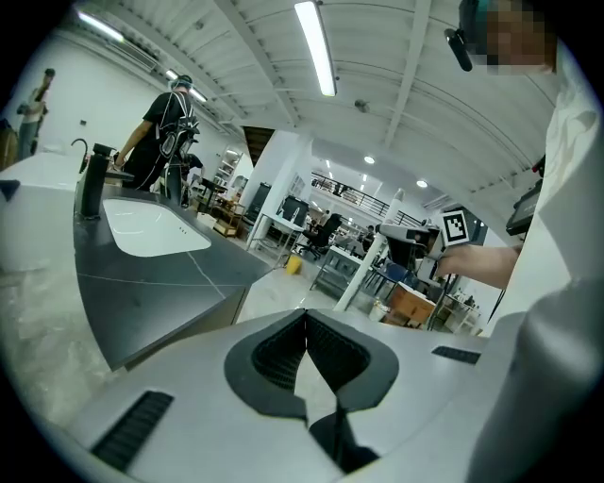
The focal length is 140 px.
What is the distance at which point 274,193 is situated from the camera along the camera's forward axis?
260.0cm

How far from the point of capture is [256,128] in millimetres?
3235

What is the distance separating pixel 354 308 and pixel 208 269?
2.469 metres

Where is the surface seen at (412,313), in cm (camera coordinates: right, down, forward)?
(165.5, 110.1, 170.3)

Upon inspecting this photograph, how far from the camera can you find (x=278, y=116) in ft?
8.452

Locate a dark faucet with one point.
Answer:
[91, 180]

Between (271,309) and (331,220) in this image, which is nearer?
(271,309)

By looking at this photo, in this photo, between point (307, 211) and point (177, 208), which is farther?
point (307, 211)

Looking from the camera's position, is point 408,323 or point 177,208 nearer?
point 177,208

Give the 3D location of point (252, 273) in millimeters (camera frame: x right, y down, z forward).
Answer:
(-146, 94, 395)

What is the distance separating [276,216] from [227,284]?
230.0 cm

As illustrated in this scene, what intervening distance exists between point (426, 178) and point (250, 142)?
4707 millimetres

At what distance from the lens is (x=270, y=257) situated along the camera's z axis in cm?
269.6

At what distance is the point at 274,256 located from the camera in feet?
9.288

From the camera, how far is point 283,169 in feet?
8.451

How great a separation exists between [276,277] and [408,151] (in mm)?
3020

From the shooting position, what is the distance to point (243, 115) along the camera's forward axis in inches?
112.57

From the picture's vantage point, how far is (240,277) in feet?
1.109
